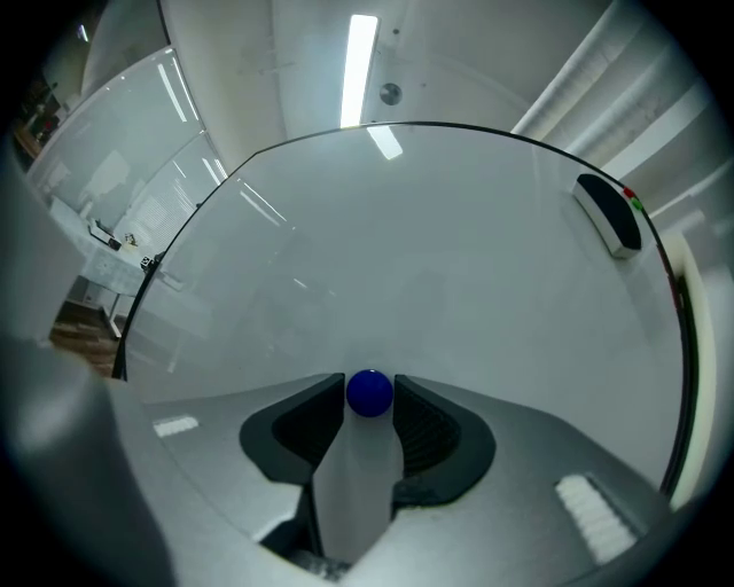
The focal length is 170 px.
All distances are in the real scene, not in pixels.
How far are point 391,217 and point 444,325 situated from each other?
11.4 centimetres

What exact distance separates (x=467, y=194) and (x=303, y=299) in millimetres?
197

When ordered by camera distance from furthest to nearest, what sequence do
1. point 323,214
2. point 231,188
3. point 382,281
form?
point 231,188 → point 323,214 → point 382,281

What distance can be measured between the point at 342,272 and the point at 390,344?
73 mm

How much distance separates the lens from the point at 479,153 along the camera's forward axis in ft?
0.623

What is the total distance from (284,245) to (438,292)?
0.168 m

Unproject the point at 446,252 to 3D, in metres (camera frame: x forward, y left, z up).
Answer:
(0.133, -0.064, 0.031)

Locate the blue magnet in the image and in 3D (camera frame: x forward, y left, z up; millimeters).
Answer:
(371, 392), at (99, -1, -64)

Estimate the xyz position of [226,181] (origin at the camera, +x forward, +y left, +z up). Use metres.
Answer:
(0.444, 0.501, 0.384)

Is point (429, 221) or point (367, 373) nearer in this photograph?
point (367, 373)

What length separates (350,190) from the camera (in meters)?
0.201

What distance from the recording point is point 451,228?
0.468 feet

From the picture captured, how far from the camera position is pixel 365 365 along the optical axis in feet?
0.367

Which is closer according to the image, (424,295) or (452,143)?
(424,295)

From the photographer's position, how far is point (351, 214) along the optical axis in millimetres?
179

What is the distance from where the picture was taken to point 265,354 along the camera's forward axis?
0.132m

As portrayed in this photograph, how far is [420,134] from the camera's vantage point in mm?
246

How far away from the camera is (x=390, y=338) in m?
0.116
